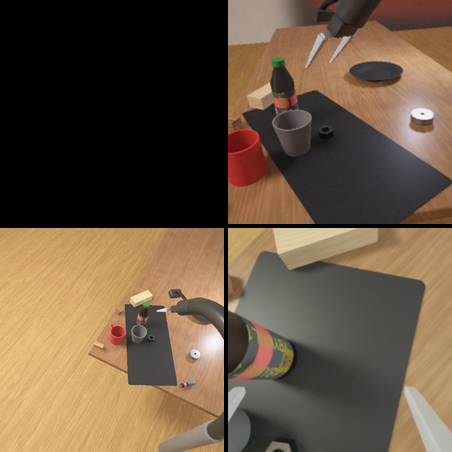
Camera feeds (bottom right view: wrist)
To grasp the cup at (228, 438), the jaws have to slide left.
Before approaching the nut, the arm must first move 5.3 cm to the left and 12.8 cm down.
In my own camera frame, to point at the cup at (228, 438) I have to go down.
Along the gripper's pointing direction, the block at (324, 232) lies ahead of the fingertips by 19.2 cm.
The fingertips would come level with the cup at (228, 438) after a forward move of 5.1 cm.
Along the gripper's pointing direction, the nut lies ahead of the fingertips by 6.3 cm.
